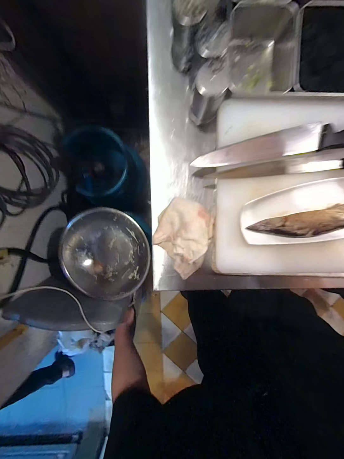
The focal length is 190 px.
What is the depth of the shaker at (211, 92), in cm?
32.1
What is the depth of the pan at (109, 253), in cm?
62.0
